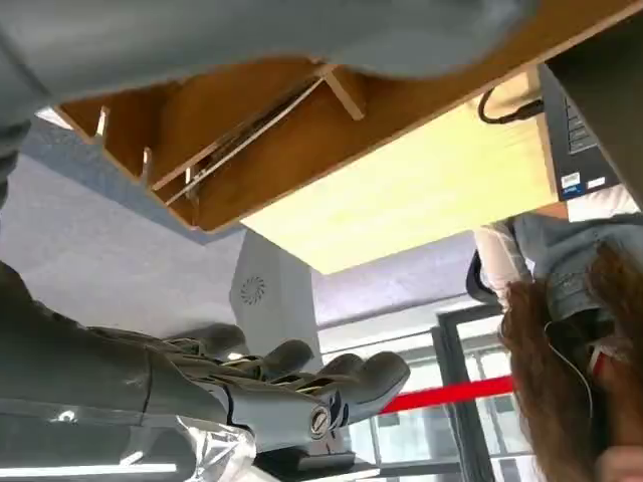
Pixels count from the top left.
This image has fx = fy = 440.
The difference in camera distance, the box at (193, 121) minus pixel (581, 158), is -224 mm.
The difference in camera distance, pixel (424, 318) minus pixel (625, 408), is 3136 mm.
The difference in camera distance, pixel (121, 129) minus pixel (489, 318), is -3320 mm.
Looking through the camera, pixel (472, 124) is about 373 mm away.
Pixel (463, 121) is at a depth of 368 mm.
